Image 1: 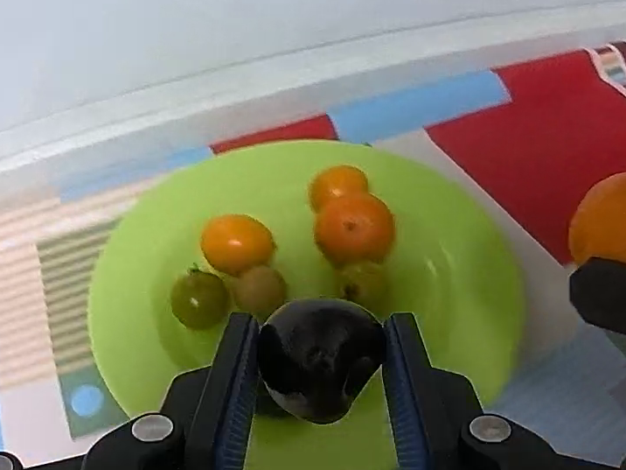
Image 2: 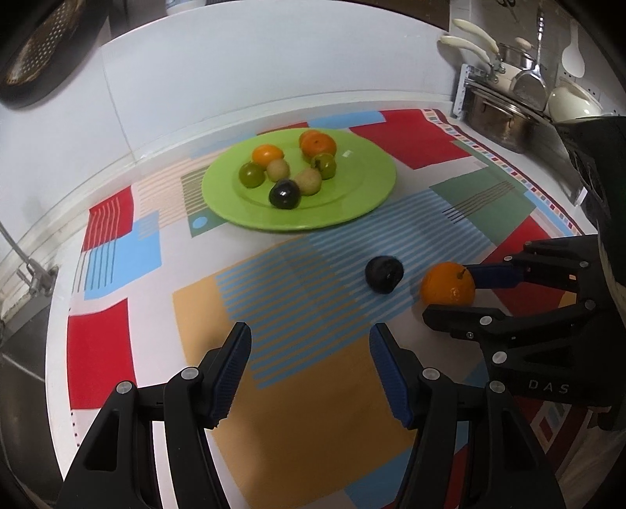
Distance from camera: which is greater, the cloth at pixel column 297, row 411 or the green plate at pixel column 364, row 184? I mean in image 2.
the green plate

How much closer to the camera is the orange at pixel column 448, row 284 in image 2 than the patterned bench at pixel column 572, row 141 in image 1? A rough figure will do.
25 cm

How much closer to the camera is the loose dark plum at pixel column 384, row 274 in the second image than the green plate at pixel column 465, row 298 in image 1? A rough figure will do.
10 cm

